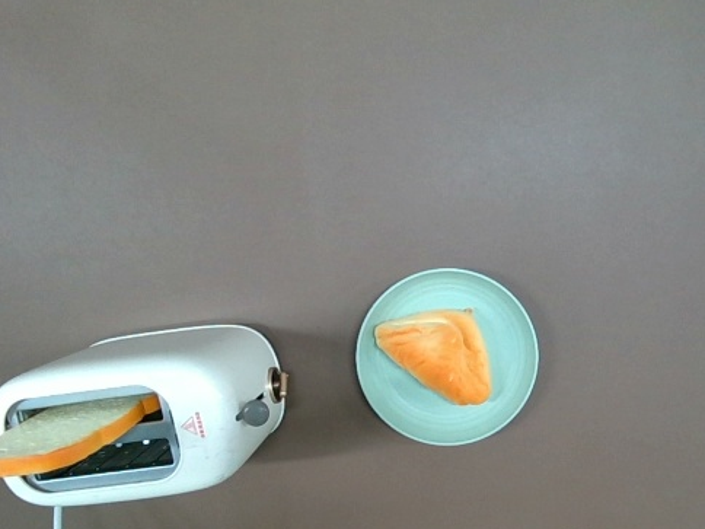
**Along the camera's axes, how far is it from the green plate located at <410, 407> to the toaster located at <219, 382> in each of left/right, up/down and forward/back? I need it in cm.**
16.1 cm to the left, 3.9 cm up, 14.8 cm back.

**For grasp planning: is the width of the green plate located at <410, 407> less than 30 cm? (Y/N)**
Y.

